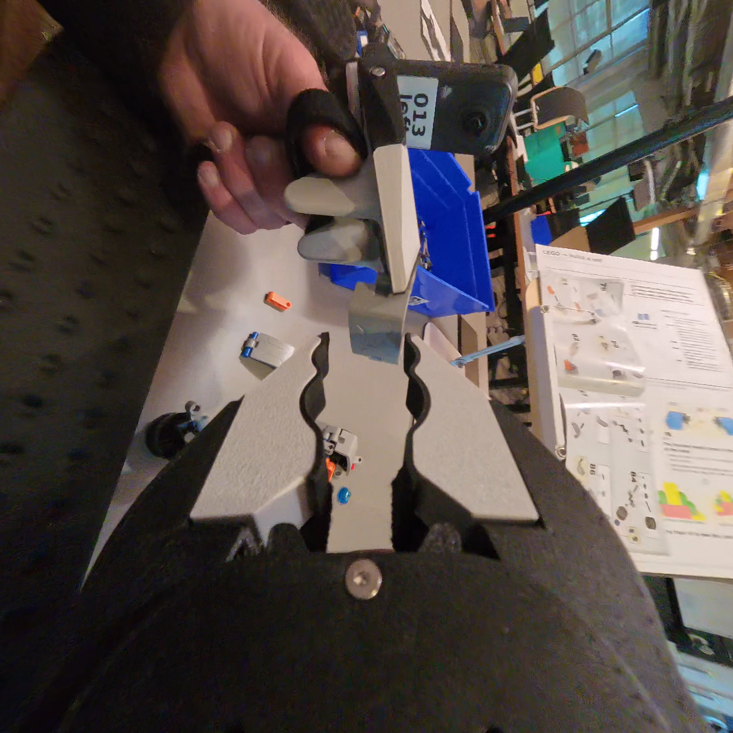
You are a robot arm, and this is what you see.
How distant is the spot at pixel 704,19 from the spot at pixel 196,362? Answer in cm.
Around 744.6 cm
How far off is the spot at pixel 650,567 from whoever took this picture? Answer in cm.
Around 34.0 cm
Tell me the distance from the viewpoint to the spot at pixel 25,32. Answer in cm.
Around 19.9 cm
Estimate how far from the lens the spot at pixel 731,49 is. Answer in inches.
Around 137.7 in
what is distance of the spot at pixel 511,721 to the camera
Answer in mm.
Around 37 mm
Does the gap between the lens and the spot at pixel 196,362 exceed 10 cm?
Yep
